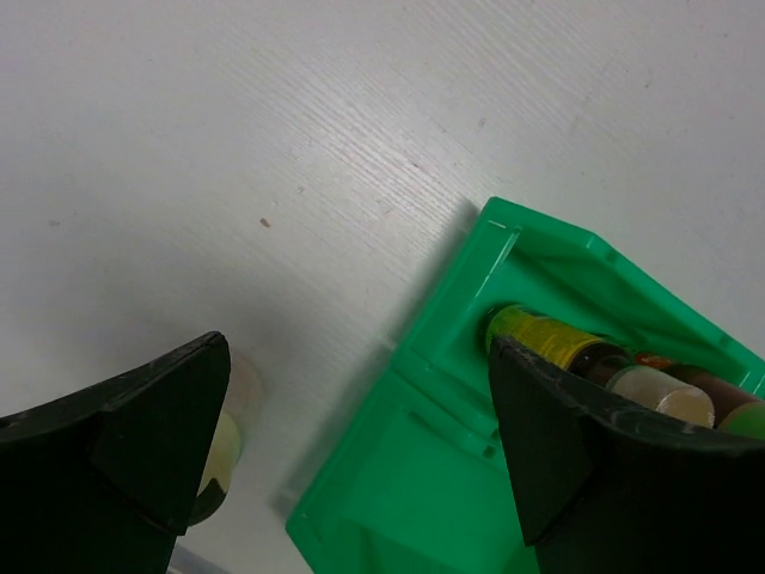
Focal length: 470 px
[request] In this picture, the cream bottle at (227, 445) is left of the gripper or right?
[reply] Left.
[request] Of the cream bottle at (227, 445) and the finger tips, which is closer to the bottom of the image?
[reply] The cream bottle at (227, 445).
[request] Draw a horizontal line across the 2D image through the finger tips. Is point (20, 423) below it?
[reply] Yes.
